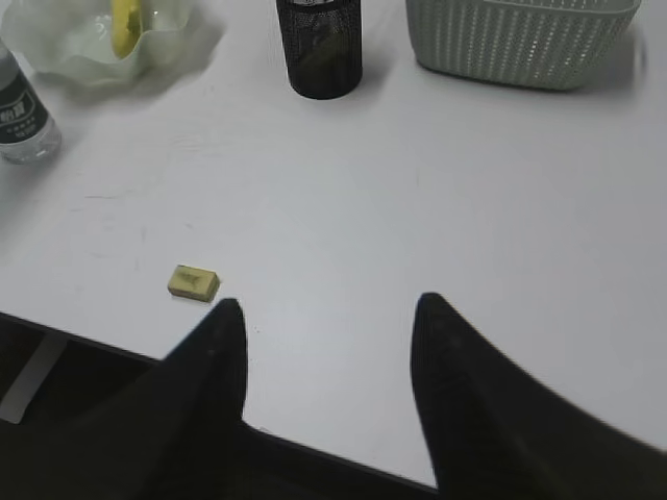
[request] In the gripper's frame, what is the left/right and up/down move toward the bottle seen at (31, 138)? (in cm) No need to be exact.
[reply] It's 26cm left and 4cm down in the gripper's frame.
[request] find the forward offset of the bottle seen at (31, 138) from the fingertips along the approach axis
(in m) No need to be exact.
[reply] Around 0.36m to go.
